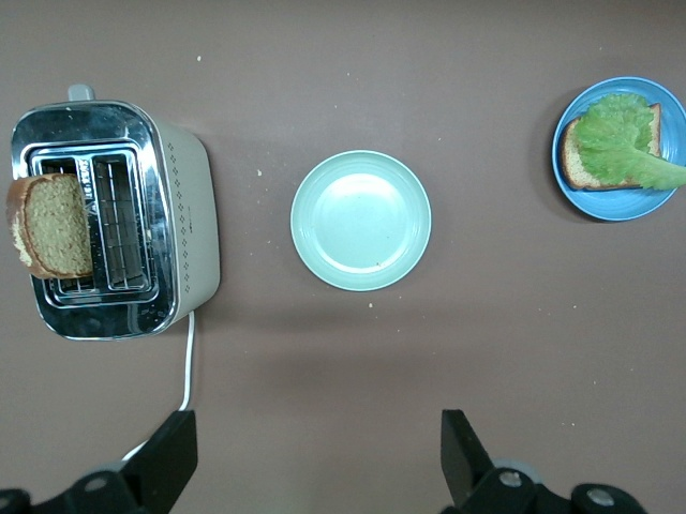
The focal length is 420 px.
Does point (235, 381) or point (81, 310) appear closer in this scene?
point (81, 310)

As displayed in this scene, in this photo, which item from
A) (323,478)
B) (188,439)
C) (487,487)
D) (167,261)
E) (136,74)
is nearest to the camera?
(487,487)

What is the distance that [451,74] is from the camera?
1.915ft

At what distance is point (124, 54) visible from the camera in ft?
1.881

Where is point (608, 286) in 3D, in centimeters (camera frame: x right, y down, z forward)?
(39.8, 3.8, 62.7)

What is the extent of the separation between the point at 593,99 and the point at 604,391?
443 mm

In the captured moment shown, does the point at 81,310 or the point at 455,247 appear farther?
the point at 455,247

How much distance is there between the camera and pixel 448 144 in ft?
1.956

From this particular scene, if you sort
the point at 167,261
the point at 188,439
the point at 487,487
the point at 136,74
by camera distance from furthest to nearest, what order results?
1. the point at 136,74
2. the point at 167,261
3. the point at 188,439
4. the point at 487,487

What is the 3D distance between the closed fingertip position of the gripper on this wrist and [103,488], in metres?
0.081

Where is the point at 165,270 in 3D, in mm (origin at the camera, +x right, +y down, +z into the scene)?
(-189, 9, 433)

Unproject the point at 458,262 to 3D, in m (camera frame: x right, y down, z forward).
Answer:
(0.166, 0.002, 0.619)

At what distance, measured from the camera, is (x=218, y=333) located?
627 mm

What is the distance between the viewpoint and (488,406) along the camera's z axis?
649 mm

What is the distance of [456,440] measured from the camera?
0.416 feet

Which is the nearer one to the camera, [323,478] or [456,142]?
[456,142]

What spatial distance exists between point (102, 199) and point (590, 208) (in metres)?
0.628

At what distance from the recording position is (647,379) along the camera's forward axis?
0.647 m

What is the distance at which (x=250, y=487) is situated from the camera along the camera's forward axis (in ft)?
2.170

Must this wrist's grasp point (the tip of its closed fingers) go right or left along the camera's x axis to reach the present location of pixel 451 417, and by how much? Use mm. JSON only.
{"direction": "right", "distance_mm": 47}

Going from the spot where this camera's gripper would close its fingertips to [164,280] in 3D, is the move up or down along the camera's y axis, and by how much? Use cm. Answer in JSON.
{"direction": "up", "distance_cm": 4.3}

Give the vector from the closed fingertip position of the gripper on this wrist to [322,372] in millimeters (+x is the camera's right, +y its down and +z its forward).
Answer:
(-27, 107, 473)

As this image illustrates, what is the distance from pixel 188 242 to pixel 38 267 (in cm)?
14.2

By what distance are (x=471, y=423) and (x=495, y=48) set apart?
0.560 meters

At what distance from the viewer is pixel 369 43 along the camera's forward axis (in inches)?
22.70

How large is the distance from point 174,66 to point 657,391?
877 millimetres

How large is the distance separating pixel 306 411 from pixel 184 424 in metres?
0.537
